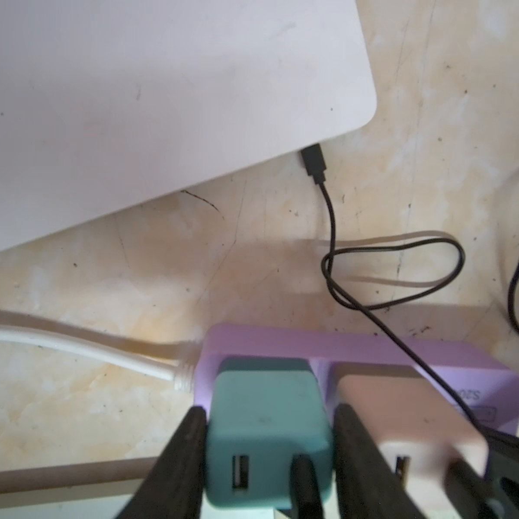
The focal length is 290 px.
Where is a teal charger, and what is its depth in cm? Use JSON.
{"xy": [267, 415], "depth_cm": 9.1}
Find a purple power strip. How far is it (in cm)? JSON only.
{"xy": [489, 386], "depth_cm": 13.7}
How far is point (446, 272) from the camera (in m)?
0.16
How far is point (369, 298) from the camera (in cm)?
16.0
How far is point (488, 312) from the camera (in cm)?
16.6
